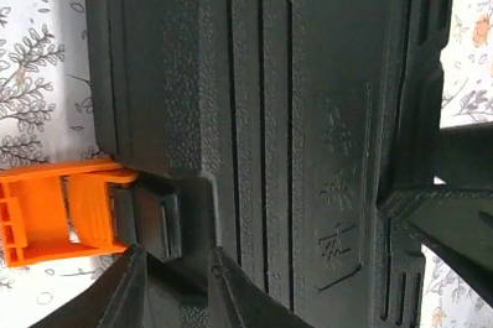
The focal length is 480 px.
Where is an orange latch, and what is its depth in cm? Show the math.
Location: (50, 203)
Opposite edges: (61, 162), (73, 256)
Span in the image = √((73 − 61)² + (256 − 162)²) = 95 px
Real span ≈ 3.5 cm
Distance from the camera = focal length × real span ÷ span in the image = 480 × 3.5 ÷ 95 = 17.7 cm
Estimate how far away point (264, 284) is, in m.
0.172
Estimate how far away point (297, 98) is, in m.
0.159
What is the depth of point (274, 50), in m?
0.148
